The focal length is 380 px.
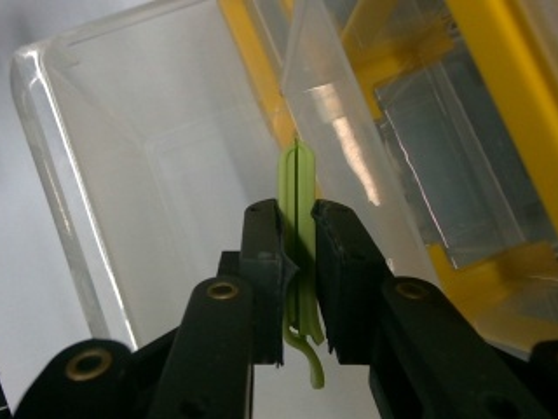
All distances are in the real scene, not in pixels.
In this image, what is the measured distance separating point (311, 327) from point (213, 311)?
3.4 centimetres

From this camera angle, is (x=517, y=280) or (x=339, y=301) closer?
(x=339, y=301)

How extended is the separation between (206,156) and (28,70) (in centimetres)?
20.0

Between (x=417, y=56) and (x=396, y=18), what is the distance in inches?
1.61

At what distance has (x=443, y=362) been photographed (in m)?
0.054

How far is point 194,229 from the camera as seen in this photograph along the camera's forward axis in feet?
0.916

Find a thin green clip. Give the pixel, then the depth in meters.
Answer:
(297,187), 0.088 meters

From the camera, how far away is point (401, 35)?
0.540ft

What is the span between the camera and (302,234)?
92mm

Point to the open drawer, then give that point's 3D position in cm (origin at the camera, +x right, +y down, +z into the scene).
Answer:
(157,157), at (-9.2, -3.9, 28.3)

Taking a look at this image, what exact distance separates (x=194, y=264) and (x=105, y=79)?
186 millimetres

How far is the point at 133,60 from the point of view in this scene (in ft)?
0.350

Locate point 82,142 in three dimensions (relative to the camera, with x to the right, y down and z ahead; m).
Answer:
(-0.049, -0.017, 0.093)

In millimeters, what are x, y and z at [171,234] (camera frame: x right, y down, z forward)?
(-79, 19, 277)

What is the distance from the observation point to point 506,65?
82 mm

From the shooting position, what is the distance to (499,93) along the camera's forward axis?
0.086 meters

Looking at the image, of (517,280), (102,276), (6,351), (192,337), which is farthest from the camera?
(6,351)

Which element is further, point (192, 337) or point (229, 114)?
point (229, 114)

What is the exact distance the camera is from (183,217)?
0.917ft
